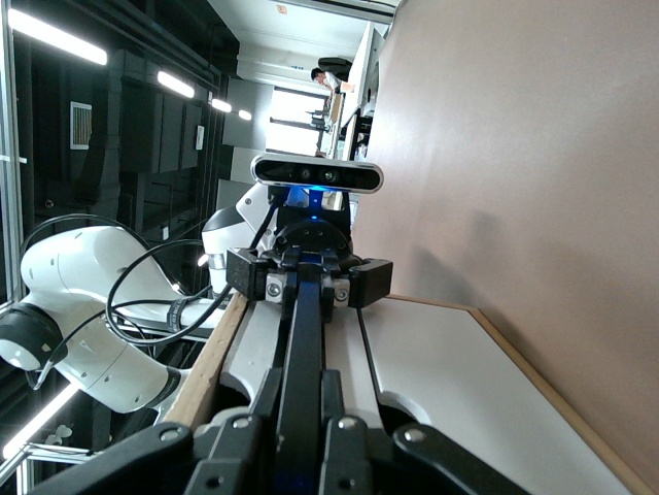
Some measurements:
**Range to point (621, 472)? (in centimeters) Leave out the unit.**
16.6

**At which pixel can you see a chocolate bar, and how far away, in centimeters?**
not in the image

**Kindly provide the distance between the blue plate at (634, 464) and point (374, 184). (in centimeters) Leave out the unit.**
not in view

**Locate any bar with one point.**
(302, 340)

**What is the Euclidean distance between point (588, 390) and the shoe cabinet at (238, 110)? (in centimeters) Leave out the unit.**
not in frame

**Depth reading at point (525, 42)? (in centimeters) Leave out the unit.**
34.3

